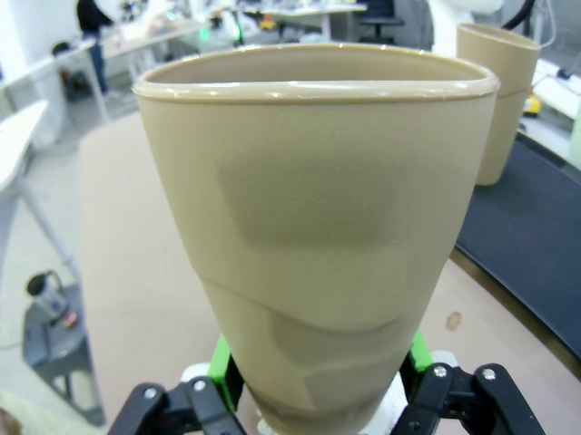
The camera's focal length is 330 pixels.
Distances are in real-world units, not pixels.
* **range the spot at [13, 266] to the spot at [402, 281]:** 218 cm
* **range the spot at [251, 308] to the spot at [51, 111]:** 390 cm
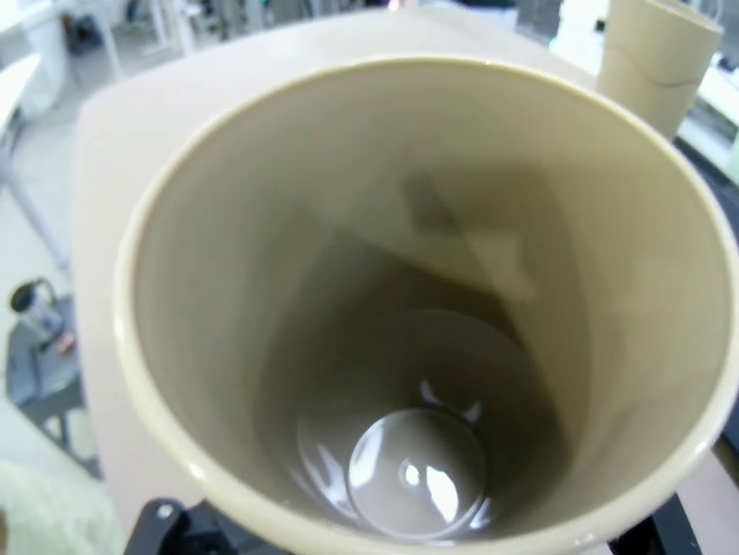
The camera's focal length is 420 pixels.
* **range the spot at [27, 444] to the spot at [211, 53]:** 122 cm
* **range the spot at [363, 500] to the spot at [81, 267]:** 24 cm
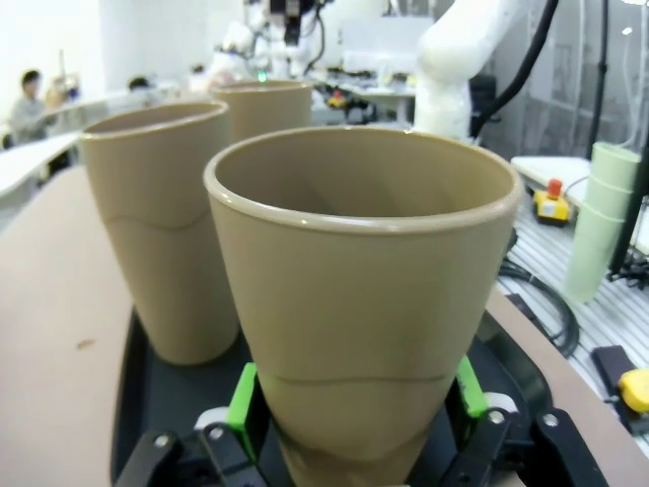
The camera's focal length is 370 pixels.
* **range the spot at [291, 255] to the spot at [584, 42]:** 326 cm
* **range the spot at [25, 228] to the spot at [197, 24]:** 458 cm
